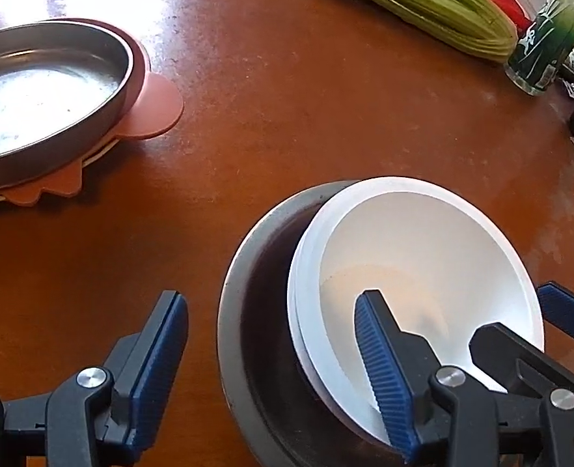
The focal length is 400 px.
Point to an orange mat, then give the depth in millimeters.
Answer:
(154, 113), 177 millimeters

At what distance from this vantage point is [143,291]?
0.167m

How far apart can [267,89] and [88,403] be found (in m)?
0.236

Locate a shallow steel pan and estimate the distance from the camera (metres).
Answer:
(11, 106), 0.167 metres

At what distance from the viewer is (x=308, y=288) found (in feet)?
0.400

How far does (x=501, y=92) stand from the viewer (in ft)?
1.262

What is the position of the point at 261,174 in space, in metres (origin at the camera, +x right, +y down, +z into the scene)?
(-0.014, -0.033, 0.221)

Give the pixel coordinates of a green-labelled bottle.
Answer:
[558,21]

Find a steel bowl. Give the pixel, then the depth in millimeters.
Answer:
[259,327], 128 millimeters

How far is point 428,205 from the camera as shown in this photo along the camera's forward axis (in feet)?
0.525

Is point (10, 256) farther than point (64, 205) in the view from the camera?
No

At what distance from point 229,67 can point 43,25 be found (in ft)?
0.441

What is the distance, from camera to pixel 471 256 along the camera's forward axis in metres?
0.162

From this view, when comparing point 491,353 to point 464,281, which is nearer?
point 491,353

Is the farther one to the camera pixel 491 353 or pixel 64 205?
pixel 64 205

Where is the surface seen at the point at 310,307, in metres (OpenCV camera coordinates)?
(0.007, 0.022, 0.118)

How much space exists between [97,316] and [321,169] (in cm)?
15.0

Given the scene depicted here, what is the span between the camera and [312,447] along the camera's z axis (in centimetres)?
11.3

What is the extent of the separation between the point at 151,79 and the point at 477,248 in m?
0.177

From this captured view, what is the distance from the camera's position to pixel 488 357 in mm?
129

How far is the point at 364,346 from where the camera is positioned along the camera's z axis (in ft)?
0.361
